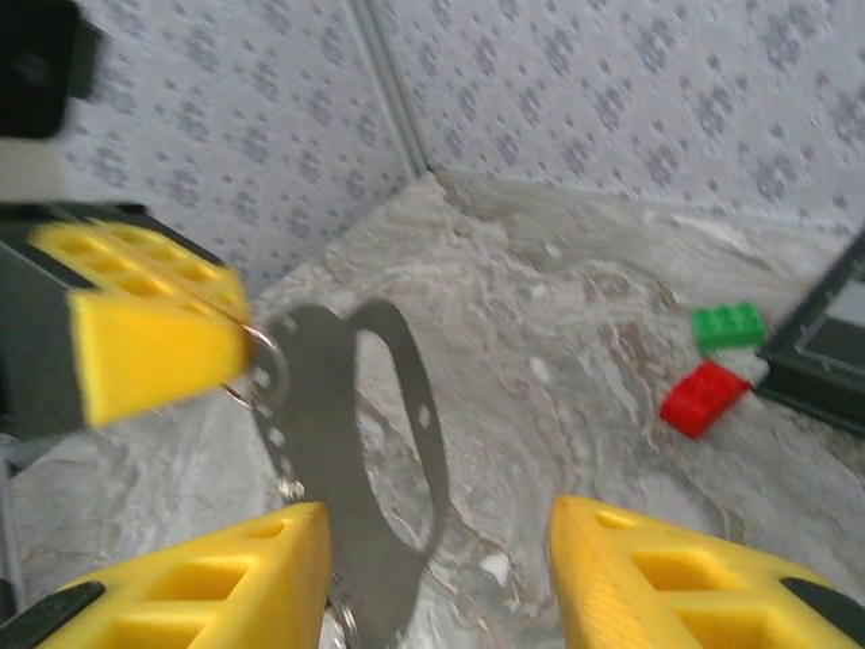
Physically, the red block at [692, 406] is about 5.7 centimeters in length.
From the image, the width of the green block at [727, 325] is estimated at 3.3 centimeters.
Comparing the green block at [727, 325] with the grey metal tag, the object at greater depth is the green block.
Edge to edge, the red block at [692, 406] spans 3.4 centimeters.
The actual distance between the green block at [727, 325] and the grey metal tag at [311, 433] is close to 37.3 centimeters.
